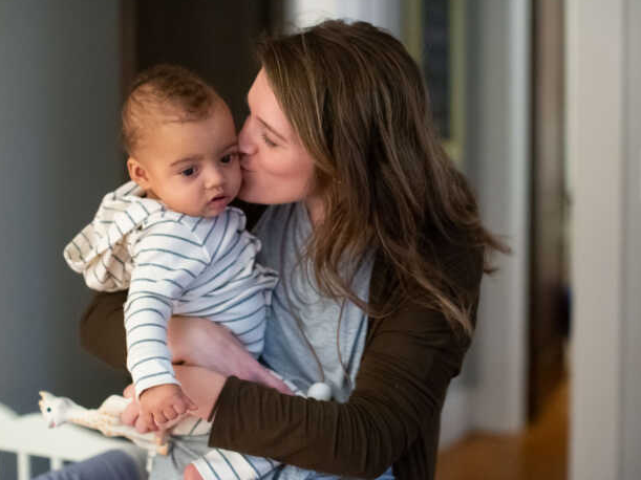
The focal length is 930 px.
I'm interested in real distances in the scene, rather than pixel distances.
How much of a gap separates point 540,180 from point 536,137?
0.71ft

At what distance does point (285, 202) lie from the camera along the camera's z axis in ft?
4.36

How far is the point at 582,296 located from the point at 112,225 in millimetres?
1714

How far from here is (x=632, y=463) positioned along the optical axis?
2609 millimetres

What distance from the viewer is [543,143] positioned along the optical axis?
14.5 feet

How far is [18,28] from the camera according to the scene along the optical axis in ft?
4.40

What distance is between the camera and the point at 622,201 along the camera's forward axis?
2550mm

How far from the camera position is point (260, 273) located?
1.29 meters

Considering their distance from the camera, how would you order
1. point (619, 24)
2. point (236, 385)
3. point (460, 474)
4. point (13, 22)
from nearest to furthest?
point (236, 385)
point (13, 22)
point (619, 24)
point (460, 474)

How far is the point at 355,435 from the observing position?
111 cm

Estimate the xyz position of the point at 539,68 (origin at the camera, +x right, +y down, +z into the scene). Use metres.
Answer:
(1.02, -0.79, 4.31)

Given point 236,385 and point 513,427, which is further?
point 513,427

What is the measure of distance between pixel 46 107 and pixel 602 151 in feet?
5.43

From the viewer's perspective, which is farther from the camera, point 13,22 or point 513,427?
point 513,427

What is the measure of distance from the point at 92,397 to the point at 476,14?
323 centimetres

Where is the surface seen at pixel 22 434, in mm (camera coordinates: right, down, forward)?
(-445, 291, 1402)

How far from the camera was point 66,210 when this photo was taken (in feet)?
4.76

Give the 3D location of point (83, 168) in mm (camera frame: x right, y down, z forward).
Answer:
(-376, -114, 1487)

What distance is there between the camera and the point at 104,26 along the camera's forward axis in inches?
62.6

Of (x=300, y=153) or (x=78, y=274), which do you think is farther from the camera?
(x=78, y=274)

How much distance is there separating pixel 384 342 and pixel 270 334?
216mm

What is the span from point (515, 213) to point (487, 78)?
630 mm

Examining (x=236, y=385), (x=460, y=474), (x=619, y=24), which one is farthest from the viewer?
(x=460, y=474)
